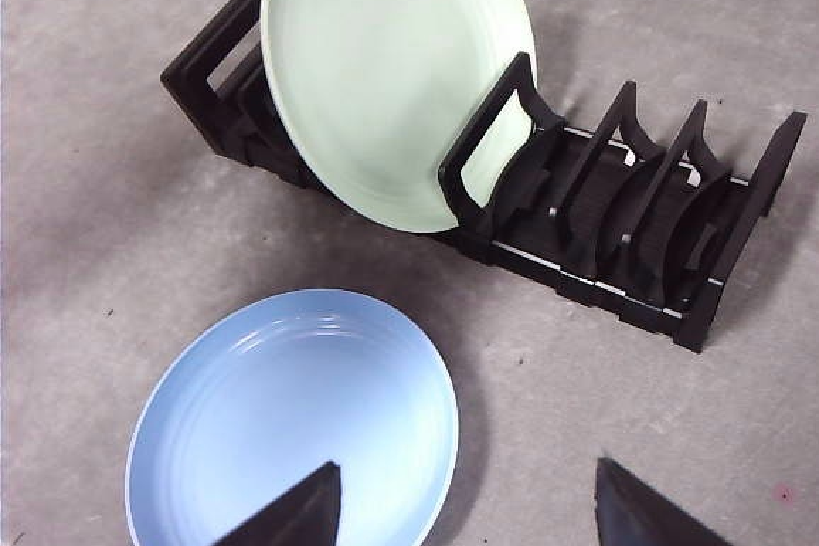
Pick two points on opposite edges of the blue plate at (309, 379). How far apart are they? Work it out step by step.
Actual size ~ 19.2 cm
Edge pixels: (146, 406), (448, 486)
Size in the image = sqrt((448 - 146)**2 + (486 - 406)**2) = 312 px
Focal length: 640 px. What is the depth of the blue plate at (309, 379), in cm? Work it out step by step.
Depth = focal length * actual size / size in the image = 640 * 19.2 / 312 = 39.4 cm
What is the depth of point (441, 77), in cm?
42.0
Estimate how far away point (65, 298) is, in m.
0.476
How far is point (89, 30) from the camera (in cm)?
62.2
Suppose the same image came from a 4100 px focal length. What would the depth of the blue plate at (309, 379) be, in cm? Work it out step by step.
Depth = focal length * actual size / size in the image = 4100 * 19.2 / 312 = 252.3 cm
